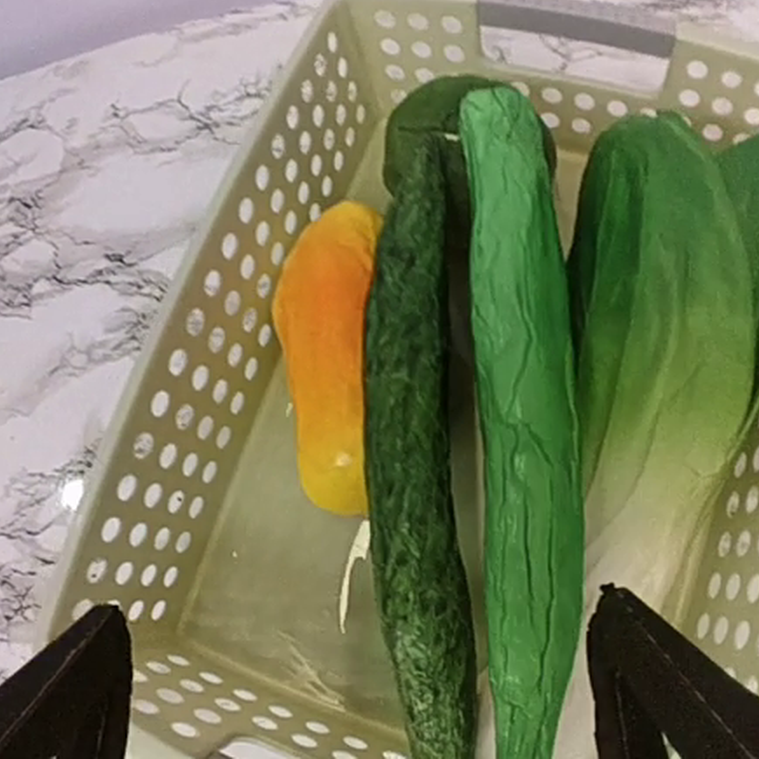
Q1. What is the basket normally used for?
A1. It is normally used for holding, carrying or draining things such as produce.

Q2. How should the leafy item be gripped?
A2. Hold it gently around its thick pale stalk so the leaves aren't crushed.

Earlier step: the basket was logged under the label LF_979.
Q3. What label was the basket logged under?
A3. The basket was logged under the label LF_979.

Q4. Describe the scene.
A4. A pale plastic basket with many holes sits on a white surface with grey marbling. Inside are several vegetables or replicas of them, including long green ones, a yellow-orange one and a leafy one with a pale stalk. Two dark gripper fingers reach in from the bottom corners.

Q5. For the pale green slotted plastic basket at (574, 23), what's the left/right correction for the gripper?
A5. I need to move sideways to line up with the pale green slotted plastic basket at (574, 23), and the move is 9cm right.

